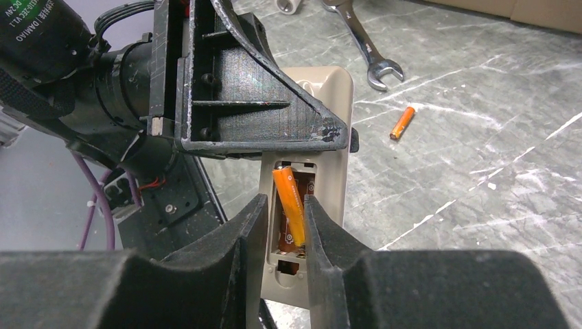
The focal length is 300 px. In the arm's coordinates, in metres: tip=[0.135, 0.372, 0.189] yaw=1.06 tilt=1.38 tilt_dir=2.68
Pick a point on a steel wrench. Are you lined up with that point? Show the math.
Steel wrench: pixel (382, 66)
Spot straight below the gripper: (287, 203)
Gap right in the image ≈ 0.075 m
Gap up in the image ≈ 0.243 m
Image right, in the arm's axes = (cos(yaw), sin(yaw)) = (cos(1.06), sin(1.06)) = (0.489, 0.872)
Image up, in the arm's axes = (-sin(yaw), cos(yaw)) = (-0.872, 0.489)
Move = gap right * image right + gap up * image up = 0.075 * (0.489, 0.872) + 0.243 * (-0.872, 0.489) = (-0.175, 0.184) m
New position = tip + move = (0.135, 0.372) + (-0.175, 0.184) = (-0.040, 0.556) m
Distance to move = sqrt((-0.175)^2 + 0.184^2) = 0.254 m
Lined up (within 0.02 m)? 0.254 >= 0.02, so no
